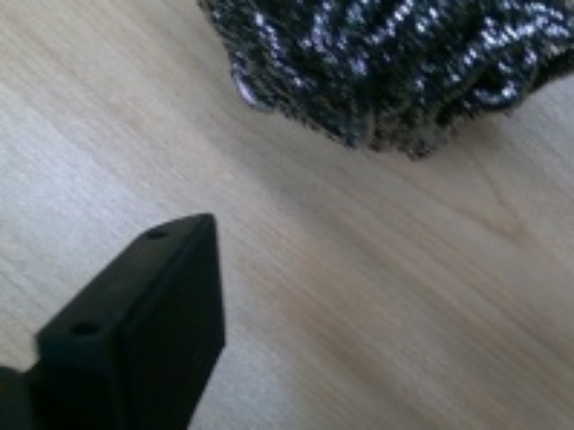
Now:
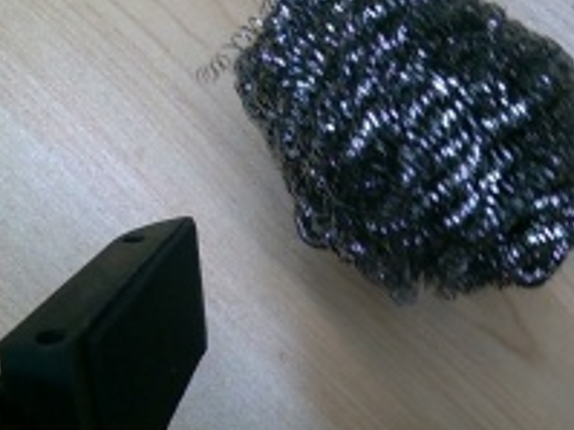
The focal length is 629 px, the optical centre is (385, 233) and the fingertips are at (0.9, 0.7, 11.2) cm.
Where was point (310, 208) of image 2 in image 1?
[241, 45]
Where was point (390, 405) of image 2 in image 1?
[375, 310]
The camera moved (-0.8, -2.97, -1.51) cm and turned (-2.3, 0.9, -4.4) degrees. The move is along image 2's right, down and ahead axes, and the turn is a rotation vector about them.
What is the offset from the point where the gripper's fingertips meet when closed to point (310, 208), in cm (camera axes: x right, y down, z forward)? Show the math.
In image 1: (241, 45)
Lens distortion: small
With the camera's turn undone = (241, 45) rotated by (2.3, -0.9, 4.4) degrees = (245, 5)
Disparity in y = 5 - 208 = -203 px
Pixels from centre = 5 - 233 = -228 px
Depth = (focal length · move down - pixels from centre · move ahead) / disparity = (629 · (-2.97) - (-228) · (-1.51)) / (-203) = (-1868.13 - 344.28) / (-203) = -2212.41 / (-203) = 10.9 cm
Right of the camera = (x - centre x) · depth / focal length = (310 - 385) · 10.9 / 629 = -1.3 cm
Down from the camera = (y - centre y) · depth / focal length = (208 - 233) · 10.9 / 629 = -0.4 cm
From the fingertips = (right, down, depth) - fingertips = (-1.3, -0.4, 10.9) - (0.9, 0.7, 11.2) = (-2.2, -1.1, -0.3) cm
Between the fingers? maybe
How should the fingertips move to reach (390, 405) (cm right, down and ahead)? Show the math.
In image 1: (375, 310)
Lens distortion: small
With the camera's turn undone = (375, 310) rotated by (2.3, -0.9, 4.4) degrees = (360, 283)
Disparity in y = 283 - 405 = -122 px
Pixels from centre = 283 - 233 = 50 px
Depth = (focal length · move down - pixels from centre · move ahead) / disparity = (629 · (-2.97) - 50 · (-1.51)) / (-122) = (-1868.13 - (-75.5)) / (-122) = -1792.63 / (-122) = 14.7 cm
Right of the camera = (x - centre x) · depth / focal length = (390 - 385) · 14.7 / 629 = 0.1 cm
Down from the camera = (y - centre y) · depth / focal length = (405 - 233) · 14.7 / 629 = 4.0 cm
From the fingertips = (right, down, depth) - fingertips = (0.1, 4.0, 14.7) - (0.9, 0.7, 11.2) = (-0.8, 3.3, 3.5) cm
Between the fingers? no
